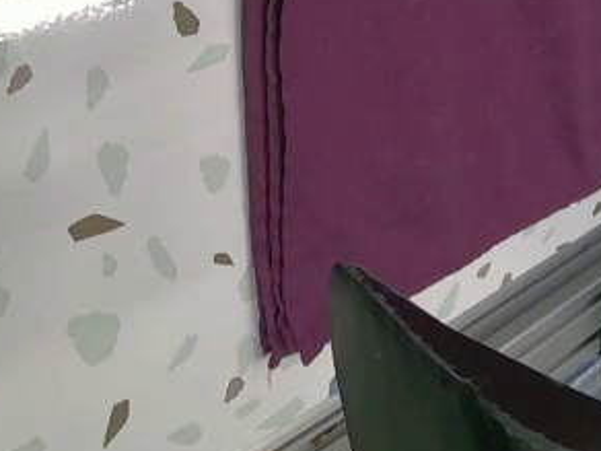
Tell me how far into the scene the spot at x=433, y=351 sits, measured from the camera. (Unit: cm)
=> 10.5 centimeters
Is the spot at x=564, y=322 set back farther from the camera than the spot at x=243, y=287? True or false?
=> true
Which of the spot at x=499, y=330 or the spot at x=527, y=108 is the shorter distance from the camera?
=> the spot at x=527, y=108
